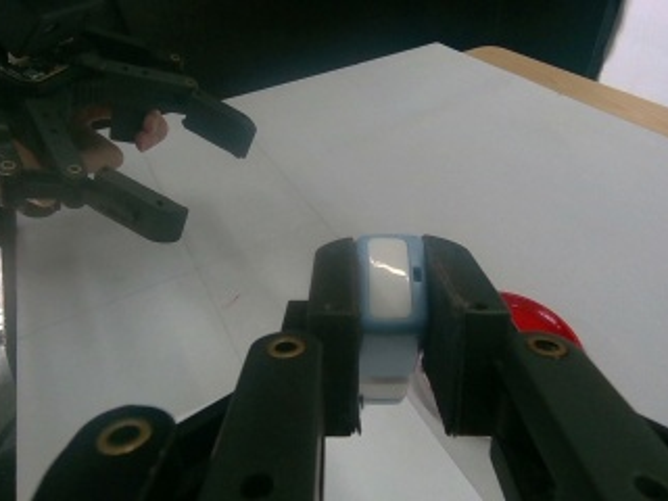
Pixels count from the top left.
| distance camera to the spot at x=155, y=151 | 0.42 m |
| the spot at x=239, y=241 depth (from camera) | 0.32 m |
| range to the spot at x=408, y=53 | 0.56 m |
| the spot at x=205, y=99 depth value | 0.25 m |
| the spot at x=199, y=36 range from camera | 1.07 m |
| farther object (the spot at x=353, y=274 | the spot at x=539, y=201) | The spot at x=539, y=201 |
